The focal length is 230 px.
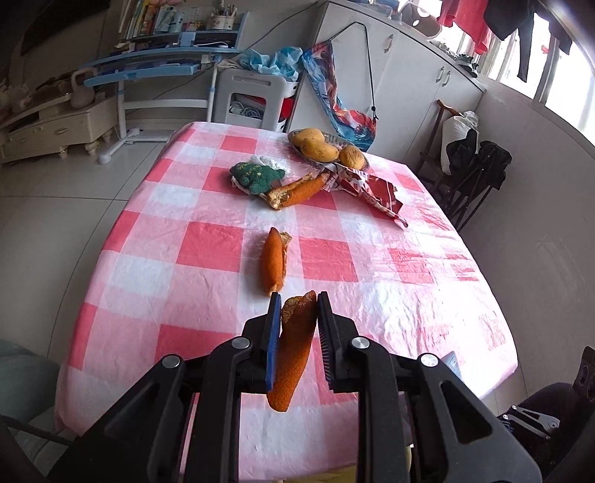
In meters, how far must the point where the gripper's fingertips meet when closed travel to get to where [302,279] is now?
0.070

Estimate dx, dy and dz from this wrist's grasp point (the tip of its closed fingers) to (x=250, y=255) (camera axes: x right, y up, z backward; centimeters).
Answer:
(-4.1, 2.3, -7.3)

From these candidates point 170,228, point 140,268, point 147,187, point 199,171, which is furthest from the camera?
point 199,171

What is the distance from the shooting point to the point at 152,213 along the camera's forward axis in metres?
0.200

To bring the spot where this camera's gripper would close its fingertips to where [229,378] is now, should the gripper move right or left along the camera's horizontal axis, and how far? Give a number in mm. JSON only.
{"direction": "left", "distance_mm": 20}

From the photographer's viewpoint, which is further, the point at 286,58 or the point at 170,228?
the point at 286,58

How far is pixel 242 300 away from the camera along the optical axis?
0.558ft

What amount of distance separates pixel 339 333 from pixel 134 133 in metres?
1.602

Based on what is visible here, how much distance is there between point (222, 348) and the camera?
0.072m

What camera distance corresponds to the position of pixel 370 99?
1.029m

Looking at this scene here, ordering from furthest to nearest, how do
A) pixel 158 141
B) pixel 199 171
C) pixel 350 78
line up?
pixel 158 141 > pixel 350 78 > pixel 199 171

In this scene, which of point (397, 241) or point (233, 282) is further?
point (397, 241)

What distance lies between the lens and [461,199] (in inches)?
42.49

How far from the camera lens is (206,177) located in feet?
0.861

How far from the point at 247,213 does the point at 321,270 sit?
0.098 meters

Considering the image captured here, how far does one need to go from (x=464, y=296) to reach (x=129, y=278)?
1.199ft

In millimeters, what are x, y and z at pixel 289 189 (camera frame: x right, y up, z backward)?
(-8, 58, -251)

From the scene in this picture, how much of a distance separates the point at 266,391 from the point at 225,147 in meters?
0.343

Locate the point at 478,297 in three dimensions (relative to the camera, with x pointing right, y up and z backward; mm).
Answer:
(253, -78, -239)

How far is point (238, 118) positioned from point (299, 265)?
110.3cm

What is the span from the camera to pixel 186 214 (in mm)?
213

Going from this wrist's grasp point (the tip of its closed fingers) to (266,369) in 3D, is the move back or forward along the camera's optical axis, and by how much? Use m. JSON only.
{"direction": "back", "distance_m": 0.063}

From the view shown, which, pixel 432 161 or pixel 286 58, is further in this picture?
pixel 432 161

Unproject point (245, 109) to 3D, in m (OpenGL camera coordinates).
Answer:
(-0.262, 0.677, -1.019)

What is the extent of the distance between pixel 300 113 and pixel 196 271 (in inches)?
45.34

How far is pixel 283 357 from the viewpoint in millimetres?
99

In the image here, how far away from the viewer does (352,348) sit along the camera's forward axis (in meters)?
0.075
